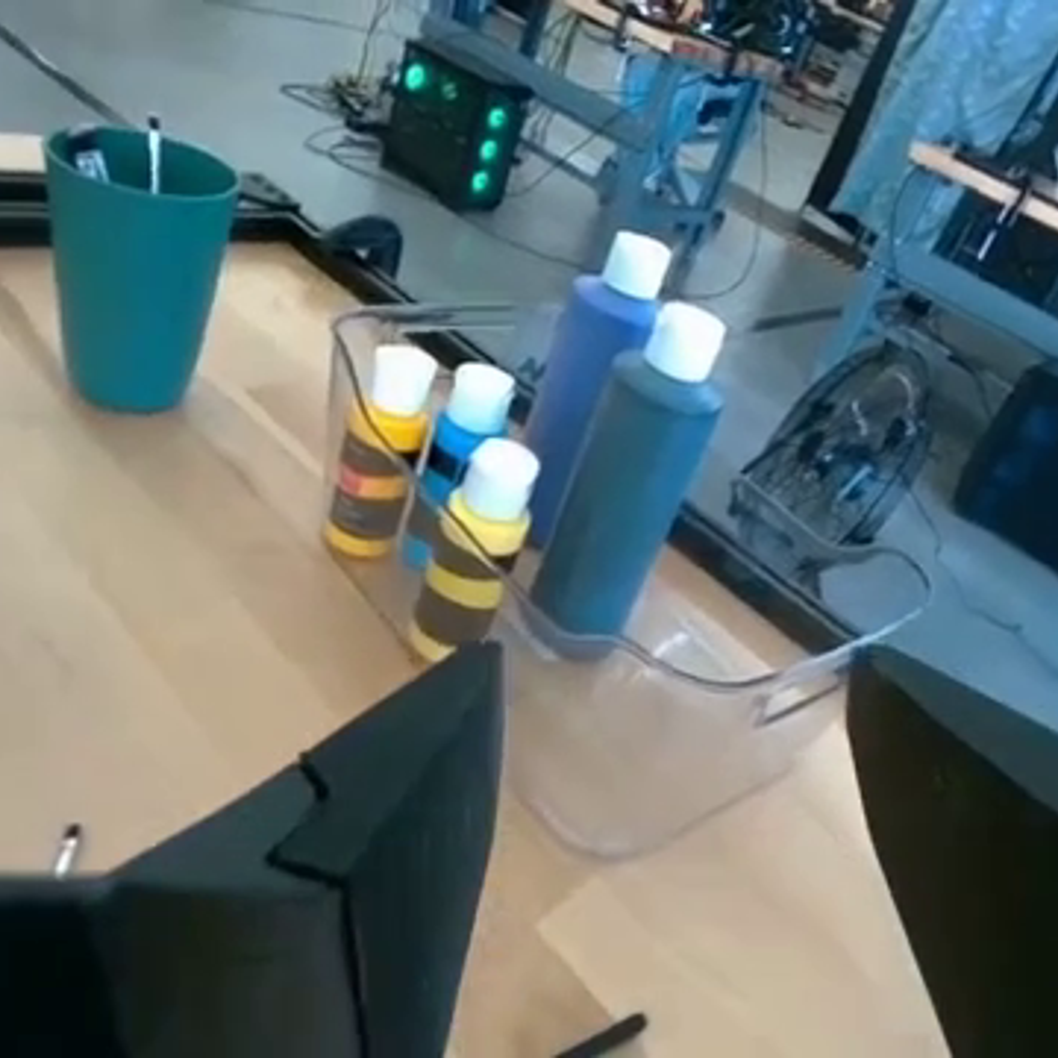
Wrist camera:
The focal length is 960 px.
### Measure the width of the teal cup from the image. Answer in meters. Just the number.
0.074

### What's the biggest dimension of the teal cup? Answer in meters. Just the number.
0.141

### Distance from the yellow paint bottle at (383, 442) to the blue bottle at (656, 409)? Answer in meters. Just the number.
0.111

